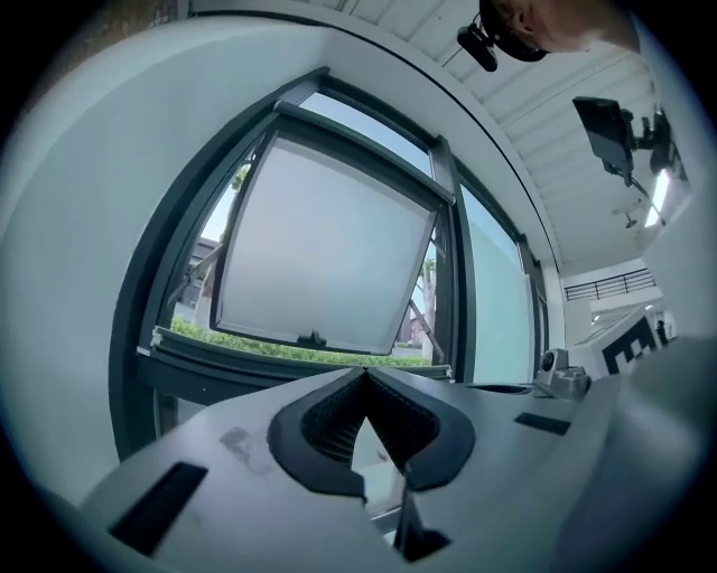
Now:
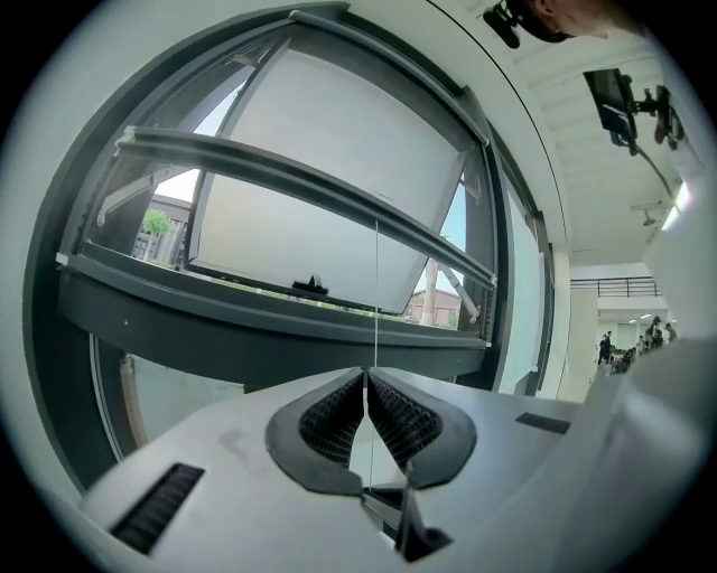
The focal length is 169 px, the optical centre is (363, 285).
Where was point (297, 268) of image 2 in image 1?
[300, 325]
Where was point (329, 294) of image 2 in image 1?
[327, 344]
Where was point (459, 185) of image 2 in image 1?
[430, 243]
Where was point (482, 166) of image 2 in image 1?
[447, 224]
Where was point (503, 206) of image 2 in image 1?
[464, 262]
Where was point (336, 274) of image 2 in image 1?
[333, 327]
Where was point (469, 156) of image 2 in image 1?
[439, 214]
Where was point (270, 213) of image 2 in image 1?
[277, 286]
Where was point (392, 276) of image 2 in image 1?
[377, 325]
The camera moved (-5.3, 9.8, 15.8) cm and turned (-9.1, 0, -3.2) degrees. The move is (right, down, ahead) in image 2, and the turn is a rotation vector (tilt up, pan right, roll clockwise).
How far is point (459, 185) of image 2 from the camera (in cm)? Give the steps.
Same point in image 1: (430, 243)
Lens distortion: too large to triangulate
Estimated depth ≈ 58.1 cm
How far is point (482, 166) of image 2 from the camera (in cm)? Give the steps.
Same point in image 1: (447, 224)
Lens distortion: too large to triangulate
Estimated depth ≈ 48.0 cm
